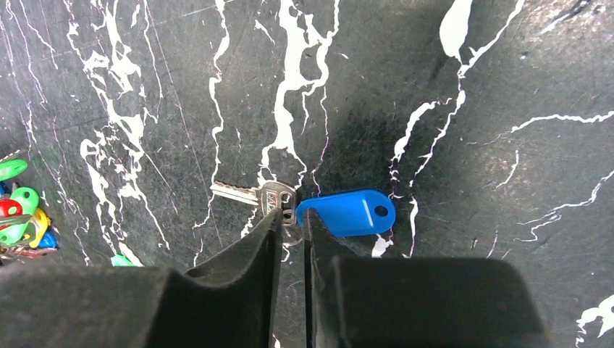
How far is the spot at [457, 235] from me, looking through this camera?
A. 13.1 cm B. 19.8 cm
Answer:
A.
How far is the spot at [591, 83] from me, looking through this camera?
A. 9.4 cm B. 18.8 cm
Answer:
A.
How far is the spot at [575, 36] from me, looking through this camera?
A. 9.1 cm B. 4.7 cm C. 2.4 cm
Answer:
A.
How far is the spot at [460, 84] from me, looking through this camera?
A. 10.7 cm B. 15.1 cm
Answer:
A.
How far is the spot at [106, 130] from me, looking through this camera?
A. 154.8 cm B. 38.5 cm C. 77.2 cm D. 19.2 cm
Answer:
D.
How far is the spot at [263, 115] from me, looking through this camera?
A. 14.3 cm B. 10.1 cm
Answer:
A.
